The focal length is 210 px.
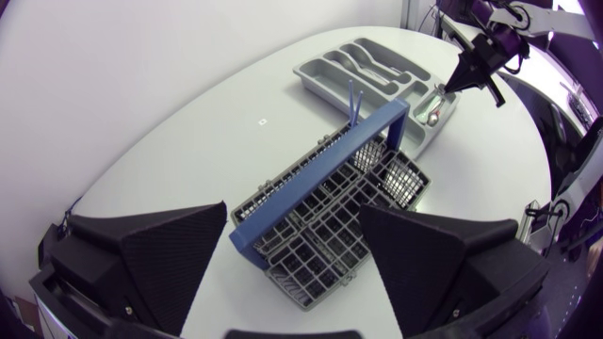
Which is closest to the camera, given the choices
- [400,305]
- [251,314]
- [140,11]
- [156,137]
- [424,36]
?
[400,305]

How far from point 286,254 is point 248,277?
14.6cm

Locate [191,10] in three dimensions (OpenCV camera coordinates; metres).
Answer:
(-0.275, -0.388, 0.438)

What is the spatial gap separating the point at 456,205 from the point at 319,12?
0.787 metres

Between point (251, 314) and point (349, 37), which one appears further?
point (349, 37)

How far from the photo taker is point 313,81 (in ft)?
1.531

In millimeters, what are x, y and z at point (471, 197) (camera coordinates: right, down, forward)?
(353, 87, 306)

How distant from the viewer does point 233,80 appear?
0.627 m

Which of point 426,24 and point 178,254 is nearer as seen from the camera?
point 178,254

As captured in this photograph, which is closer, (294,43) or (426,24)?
(294,43)

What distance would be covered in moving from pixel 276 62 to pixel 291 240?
1.897ft

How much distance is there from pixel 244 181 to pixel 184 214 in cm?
34.6

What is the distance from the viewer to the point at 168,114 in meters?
0.590

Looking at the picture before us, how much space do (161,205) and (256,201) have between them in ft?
0.974

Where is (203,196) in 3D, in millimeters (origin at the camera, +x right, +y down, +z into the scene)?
(-184, 88, 406)

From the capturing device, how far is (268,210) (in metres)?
0.147

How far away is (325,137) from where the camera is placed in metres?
0.291

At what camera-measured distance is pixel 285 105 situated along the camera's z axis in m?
0.517

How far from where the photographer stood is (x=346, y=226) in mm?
217

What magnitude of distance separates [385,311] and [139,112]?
75.8cm

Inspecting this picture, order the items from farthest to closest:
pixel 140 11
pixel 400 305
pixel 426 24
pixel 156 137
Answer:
pixel 426 24
pixel 156 137
pixel 140 11
pixel 400 305

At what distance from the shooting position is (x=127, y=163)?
0.508 meters

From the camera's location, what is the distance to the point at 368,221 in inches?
3.80
